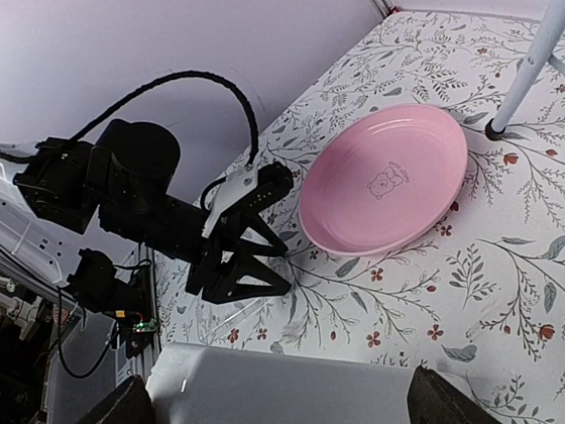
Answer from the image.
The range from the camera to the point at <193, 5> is 0.552 meters.
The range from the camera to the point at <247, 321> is 0.383 meters.
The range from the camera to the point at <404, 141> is 0.373 meters.
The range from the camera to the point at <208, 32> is 0.587 meters.
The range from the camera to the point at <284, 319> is 0.349 meters.
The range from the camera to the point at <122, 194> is 0.262 meters.
